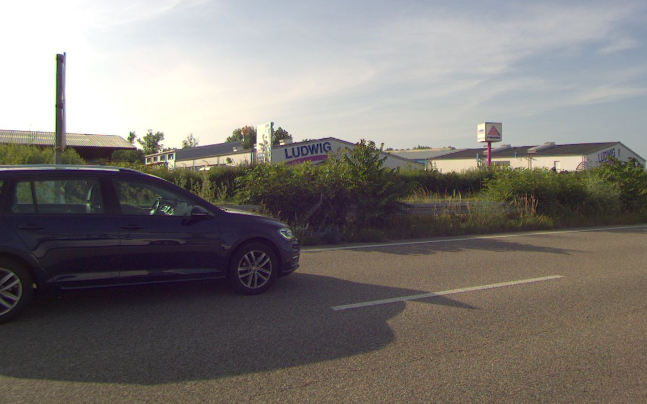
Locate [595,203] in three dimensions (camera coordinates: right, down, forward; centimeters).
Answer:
(878, 3, 1620)

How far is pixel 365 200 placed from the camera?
11634 mm

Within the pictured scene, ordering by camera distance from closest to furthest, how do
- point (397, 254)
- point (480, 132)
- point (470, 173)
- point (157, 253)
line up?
point (157, 253)
point (397, 254)
point (470, 173)
point (480, 132)

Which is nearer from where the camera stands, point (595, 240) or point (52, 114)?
point (52, 114)

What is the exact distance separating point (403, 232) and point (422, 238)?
35.9 inches

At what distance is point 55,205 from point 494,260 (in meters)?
6.53

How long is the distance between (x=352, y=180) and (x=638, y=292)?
21.8 ft

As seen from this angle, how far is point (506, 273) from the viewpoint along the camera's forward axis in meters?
7.34

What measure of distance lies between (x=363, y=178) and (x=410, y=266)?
15.1 feet

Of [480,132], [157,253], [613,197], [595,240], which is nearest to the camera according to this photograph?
[157,253]

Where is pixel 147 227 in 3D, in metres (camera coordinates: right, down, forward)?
(-1.91, 0.26, 5.48)

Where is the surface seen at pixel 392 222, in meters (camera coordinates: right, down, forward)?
(1.66, 0.47, 12.15)

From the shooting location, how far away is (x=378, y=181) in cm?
1170

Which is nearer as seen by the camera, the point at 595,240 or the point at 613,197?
the point at 595,240

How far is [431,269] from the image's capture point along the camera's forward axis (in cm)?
754

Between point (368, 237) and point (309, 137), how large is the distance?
49343 mm

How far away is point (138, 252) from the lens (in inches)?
215

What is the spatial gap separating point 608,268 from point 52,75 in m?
9.82

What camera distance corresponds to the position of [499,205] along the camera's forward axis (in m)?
13.0

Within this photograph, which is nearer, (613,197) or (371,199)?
(371,199)

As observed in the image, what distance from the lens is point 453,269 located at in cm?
749

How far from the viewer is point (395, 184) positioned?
11490 mm

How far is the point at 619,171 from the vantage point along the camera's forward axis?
17.8 metres
